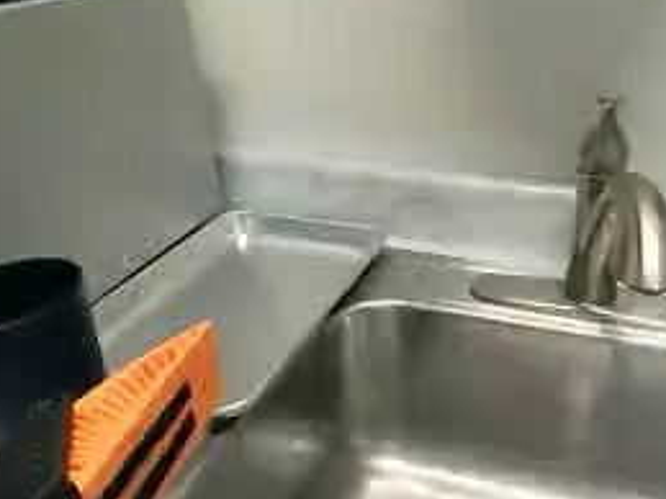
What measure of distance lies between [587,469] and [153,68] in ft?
2.092

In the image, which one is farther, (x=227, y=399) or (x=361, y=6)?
(x=361, y=6)

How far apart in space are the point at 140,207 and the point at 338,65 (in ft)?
0.903

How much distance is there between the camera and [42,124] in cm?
59.5

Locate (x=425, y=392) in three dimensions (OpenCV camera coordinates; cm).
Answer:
(10.7, 16.2, 70.6)

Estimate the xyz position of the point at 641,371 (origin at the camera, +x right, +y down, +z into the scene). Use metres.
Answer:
(0.308, 0.125, 0.581)

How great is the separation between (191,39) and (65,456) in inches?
26.71

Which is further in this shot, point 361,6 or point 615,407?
point 361,6

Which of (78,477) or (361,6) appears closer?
(78,477)

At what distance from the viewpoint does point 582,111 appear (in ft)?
2.096

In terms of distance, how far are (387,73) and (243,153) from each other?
235mm

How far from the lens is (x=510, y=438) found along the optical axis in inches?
26.70

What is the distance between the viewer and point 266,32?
30.18 inches

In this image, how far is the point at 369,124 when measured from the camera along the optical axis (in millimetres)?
766

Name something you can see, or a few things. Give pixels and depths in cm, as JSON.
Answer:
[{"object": "metal faucet", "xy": [621, 227], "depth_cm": 40.4}, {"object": "sink", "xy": [433, 492], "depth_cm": 69.9}, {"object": "shallow metal tray", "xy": [237, 281], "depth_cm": 75.7}, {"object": "microwave", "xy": [21, 160], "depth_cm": 58.5}]

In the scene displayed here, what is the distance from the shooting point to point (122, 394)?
157 millimetres

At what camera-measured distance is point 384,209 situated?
0.785 m

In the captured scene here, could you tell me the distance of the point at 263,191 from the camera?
2.805 feet
